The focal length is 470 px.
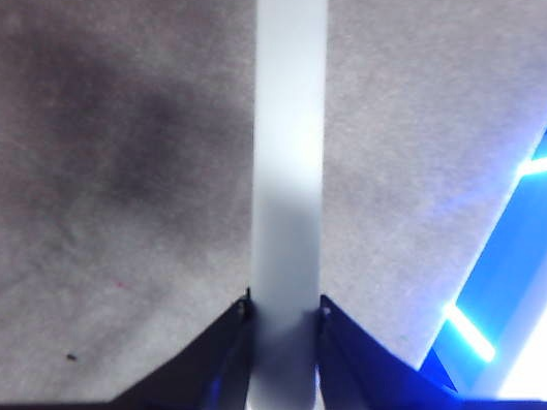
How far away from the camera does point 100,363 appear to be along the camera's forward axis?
22.6 cm

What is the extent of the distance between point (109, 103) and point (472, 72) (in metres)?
0.167

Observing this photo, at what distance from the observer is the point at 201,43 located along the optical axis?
218 millimetres

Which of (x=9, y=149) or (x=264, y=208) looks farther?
(x=9, y=149)

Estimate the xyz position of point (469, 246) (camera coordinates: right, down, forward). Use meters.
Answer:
(0.092, 0.019, 0.219)

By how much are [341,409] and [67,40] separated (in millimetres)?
201

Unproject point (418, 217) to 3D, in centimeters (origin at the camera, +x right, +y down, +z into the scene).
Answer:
(6.8, 0.6, 21.9)

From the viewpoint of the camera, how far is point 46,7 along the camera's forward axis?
0.220 meters

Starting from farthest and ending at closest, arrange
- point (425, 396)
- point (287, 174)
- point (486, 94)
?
point (486, 94) > point (287, 174) > point (425, 396)

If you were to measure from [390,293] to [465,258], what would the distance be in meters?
0.039

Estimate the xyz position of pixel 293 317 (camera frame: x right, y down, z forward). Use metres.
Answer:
(0.005, 0.028, 0.114)

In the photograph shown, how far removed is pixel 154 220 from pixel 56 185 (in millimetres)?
48

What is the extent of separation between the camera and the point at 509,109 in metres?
0.216

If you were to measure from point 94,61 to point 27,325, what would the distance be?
129 millimetres

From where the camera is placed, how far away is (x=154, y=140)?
220mm

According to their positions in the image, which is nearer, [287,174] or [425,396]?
[425,396]

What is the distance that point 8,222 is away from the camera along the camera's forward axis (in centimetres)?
22.4

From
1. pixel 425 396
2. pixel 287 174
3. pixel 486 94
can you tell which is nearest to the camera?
pixel 425 396

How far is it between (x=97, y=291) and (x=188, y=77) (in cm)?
10.9

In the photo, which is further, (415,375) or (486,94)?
(486,94)

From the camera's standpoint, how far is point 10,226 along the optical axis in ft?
0.734

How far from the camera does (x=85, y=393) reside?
0.227 metres

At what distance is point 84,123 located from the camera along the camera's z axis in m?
0.221
